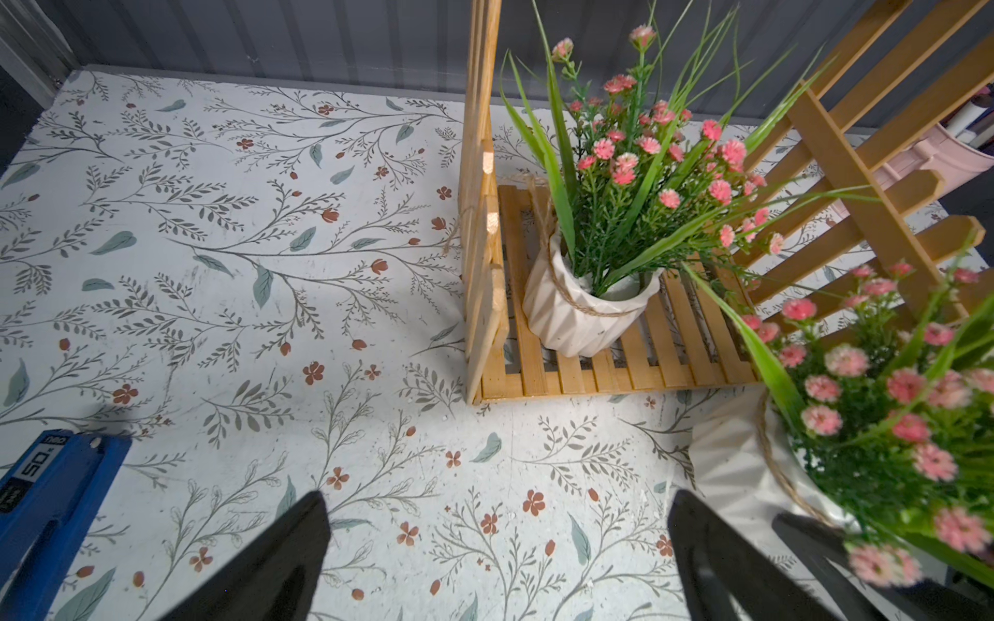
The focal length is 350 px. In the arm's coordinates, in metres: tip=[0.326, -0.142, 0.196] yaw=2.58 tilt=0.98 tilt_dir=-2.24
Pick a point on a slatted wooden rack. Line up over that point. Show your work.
Slatted wooden rack: pixel (681, 315)
Going straight down, the gripper lands at: (457, 511)
Gap right in the picture: about 0.203 m
Gap up in the picture: about 0.153 m
Picture right, in the arm's axes = (cos(yaw), sin(yaw)) = (cos(2.58), sin(2.58)) = (-0.846, 0.533)
Picture up, in the arm's axes = (-sin(yaw), cos(yaw)) = (-0.533, -0.846)
Move = gap right * picture right + gap up * picture up = 0.203 * (-0.846, 0.533) + 0.153 * (-0.533, -0.846) = (-0.253, -0.021) m
New position = tip + move = (0.326, -0.142) + (-0.253, -0.021) = (0.073, -0.163) m
Distance to move = sqrt((-0.253)^2 + (-0.021)^2) = 0.254 m
Lined up to begin with (within 0.02 m)? 0.254 >= 0.02, so no
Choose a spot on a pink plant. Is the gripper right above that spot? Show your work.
Pink plant: pixel (819, 417)
Going straight down, the gripper lands at: (457, 511)
Gap right in the picture: about 0.158 m
Gap up in the picture: about 0.034 m
Picture right, in the arm's axes = (cos(yaw), sin(yaw)) = (cos(2.58), sin(2.58)) = (-0.846, 0.533)
Picture up, in the arm's axes = (-sin(yaw), cos(yaw)) = (-0.533, -0.846)
Move = gap right * picture right + gap up * picture up = 0.158 * (-0.846, 0.533) + 0.034 * (-0.533, -0.846) = (-0.152, 0.055) m
New position = tip + move = (0.326, -0.142) + (-0.152, 0.055) = (0.174, -0.087) m
Distance to move = sqrt((-0.152)^2 + 0.055^2) = 0.162 m
Lined up (within 0.02 m)? 0.162 >= 0.02, so no
